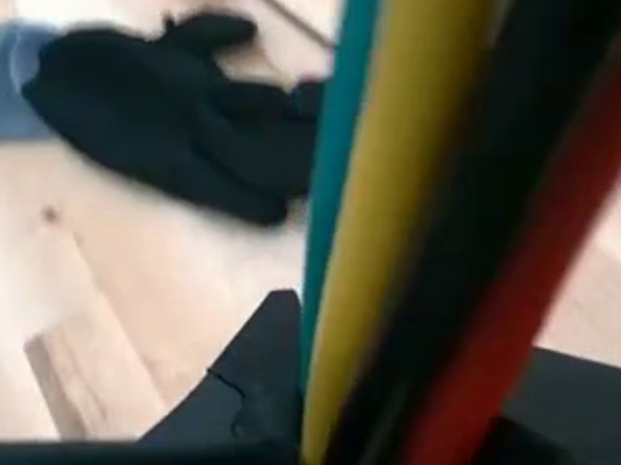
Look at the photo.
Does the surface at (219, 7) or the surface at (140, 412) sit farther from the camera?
The surface at (219, 7).
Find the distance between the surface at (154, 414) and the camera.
0.270 m.
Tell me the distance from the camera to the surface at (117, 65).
0.349 m.
